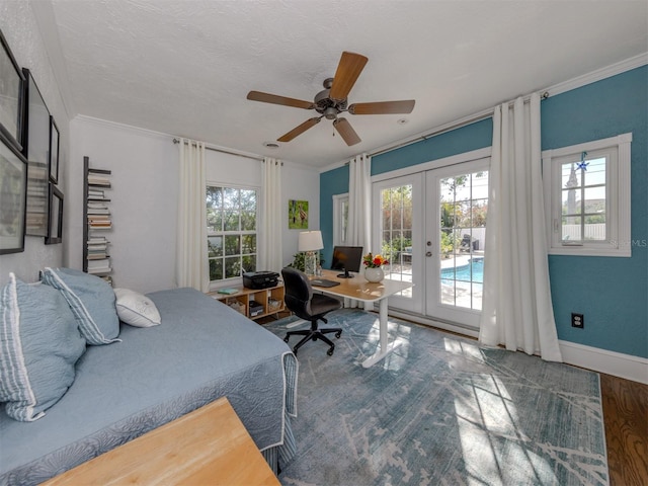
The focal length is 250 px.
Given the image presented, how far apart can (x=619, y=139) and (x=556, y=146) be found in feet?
1.22

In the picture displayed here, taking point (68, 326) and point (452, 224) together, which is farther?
point (452, 224)

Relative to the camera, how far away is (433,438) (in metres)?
1.47

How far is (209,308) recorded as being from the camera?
6.01 ft

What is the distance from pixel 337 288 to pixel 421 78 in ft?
6.43

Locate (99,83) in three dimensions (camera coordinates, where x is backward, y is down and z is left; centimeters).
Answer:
(-206, -131, 184)

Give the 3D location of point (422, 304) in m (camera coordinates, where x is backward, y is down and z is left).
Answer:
(-3.32, 0.81, -1.31)

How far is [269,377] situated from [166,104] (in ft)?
8.61

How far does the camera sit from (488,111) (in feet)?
8.49

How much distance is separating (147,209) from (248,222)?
1.30m

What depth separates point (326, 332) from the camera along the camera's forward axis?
279cm

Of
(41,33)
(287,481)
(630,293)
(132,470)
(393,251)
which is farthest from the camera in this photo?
(393,251)

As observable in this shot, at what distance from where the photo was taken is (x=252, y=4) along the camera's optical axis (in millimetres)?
1390

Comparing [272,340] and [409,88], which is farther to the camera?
[409,88]

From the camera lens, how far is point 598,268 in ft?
6.92

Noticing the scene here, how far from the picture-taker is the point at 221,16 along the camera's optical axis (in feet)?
4.80

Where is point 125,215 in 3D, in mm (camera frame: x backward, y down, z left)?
(-2842, -315, 2252)

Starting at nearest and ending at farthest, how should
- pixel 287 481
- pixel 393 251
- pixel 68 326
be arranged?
pixel 68 326 < pixel 287 481 < pixel 393 251

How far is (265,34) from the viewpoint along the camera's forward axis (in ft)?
5.24

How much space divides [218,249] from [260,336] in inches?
100

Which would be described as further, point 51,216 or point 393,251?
point 393,251

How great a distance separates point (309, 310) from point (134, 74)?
244cm

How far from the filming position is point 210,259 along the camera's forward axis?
11.5ft
